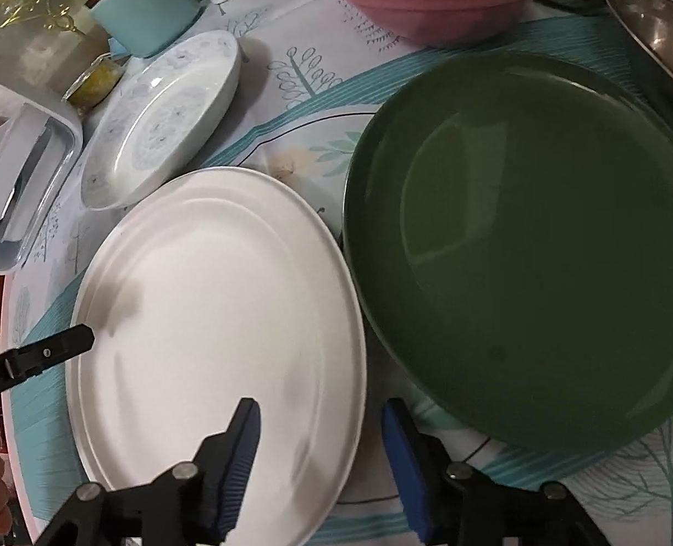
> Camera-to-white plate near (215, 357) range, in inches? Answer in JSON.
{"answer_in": 6.2}
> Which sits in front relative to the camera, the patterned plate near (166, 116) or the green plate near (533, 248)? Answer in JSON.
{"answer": "green plate"}
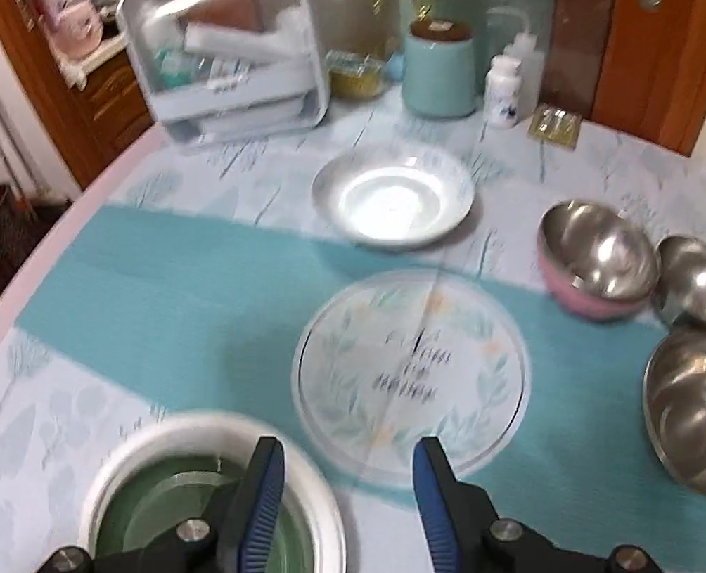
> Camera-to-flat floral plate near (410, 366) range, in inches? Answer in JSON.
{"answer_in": 13.9}
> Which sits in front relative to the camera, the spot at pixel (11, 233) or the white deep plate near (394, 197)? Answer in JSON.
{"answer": "white deep plate near (394, 197)"}
